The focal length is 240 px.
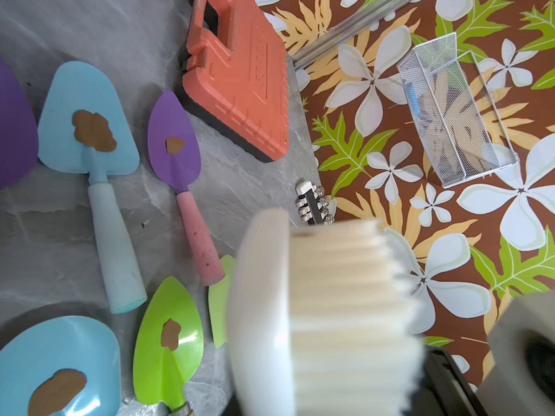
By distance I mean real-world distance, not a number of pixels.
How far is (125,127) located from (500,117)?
0.676 m

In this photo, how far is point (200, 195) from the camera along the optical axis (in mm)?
317

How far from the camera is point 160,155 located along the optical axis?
0.919 ft

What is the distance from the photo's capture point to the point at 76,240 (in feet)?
0.689

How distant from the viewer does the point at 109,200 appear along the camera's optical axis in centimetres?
21.9

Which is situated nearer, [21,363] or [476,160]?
[21,363]

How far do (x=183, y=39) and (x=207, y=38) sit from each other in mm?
74

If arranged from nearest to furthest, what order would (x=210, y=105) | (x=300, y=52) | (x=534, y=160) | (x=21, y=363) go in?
(x=21, y=363) < (x=210, y=105) < (x=534, y=160) < (x=300, y=52)

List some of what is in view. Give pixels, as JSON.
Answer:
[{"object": "white brush", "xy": [328, 309]}]

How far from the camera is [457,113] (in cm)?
51.2

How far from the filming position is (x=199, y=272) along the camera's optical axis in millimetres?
266

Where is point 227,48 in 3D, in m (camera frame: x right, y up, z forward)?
(-0.068, 0.211, 0.343)

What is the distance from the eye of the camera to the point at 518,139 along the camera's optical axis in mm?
455

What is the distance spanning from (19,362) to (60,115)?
0.550 feet

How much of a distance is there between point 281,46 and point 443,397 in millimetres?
555

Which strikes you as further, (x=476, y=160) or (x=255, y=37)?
(x=476, y=160)

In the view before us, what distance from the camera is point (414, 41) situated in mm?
565

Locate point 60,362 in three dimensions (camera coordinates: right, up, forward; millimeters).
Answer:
(-149, -100, 181)
